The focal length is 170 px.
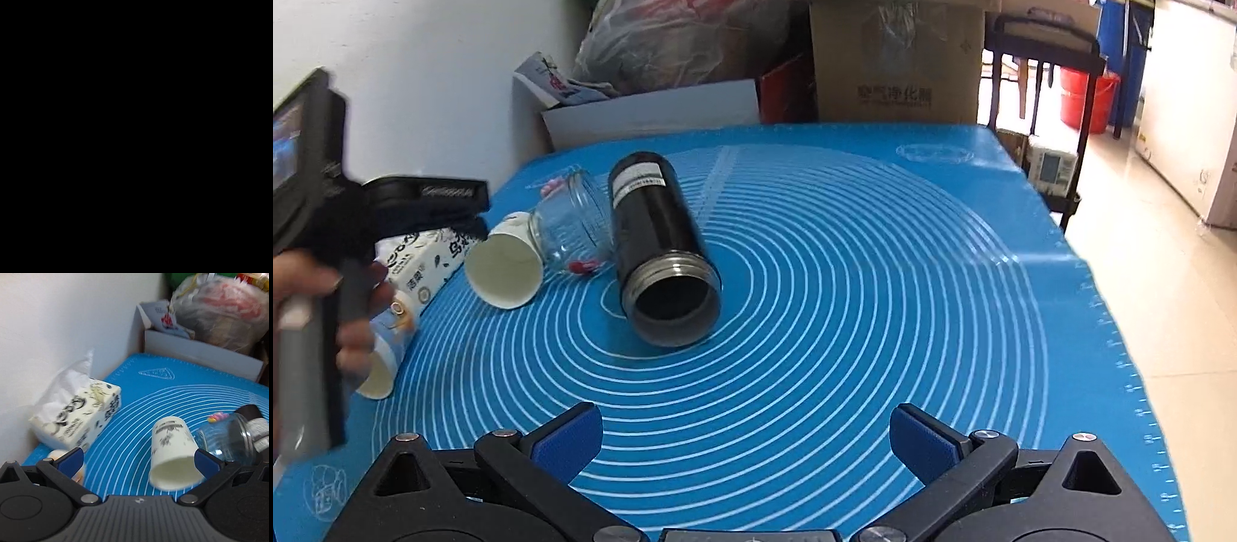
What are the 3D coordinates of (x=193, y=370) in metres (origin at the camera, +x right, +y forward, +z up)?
(0.153, 0.418, 0.098)

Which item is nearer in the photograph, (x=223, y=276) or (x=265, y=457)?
(x=265, y=457)

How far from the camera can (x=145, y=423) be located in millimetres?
279

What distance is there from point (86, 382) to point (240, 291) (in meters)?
0.503

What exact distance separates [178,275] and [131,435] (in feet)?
1.923

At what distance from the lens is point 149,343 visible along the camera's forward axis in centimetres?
50.2

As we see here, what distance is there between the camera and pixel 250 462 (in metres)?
0.164

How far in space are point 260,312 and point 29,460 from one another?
0.667 meters

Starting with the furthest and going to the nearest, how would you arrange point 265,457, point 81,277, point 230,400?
point 230,400 → point 81,277 → point 265,457

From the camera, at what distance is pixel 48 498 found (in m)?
0.055

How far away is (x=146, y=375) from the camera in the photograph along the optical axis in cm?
39.6

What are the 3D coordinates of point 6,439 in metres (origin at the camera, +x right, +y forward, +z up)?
(-0.192, 0.196, -0.047)

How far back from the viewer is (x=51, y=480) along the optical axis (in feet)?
0.232

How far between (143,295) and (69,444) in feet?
1.539

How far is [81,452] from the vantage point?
0.443ft

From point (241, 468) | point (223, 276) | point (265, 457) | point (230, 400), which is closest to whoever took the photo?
point (241, 468)

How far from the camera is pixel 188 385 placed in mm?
366

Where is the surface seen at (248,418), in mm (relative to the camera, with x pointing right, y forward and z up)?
(159, 198, -14)

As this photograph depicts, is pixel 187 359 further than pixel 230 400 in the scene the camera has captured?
Yes

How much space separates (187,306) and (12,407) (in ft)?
1.679

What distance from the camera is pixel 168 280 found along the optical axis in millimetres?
541

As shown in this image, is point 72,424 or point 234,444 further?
point 72,424

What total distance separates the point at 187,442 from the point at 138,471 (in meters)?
0.080
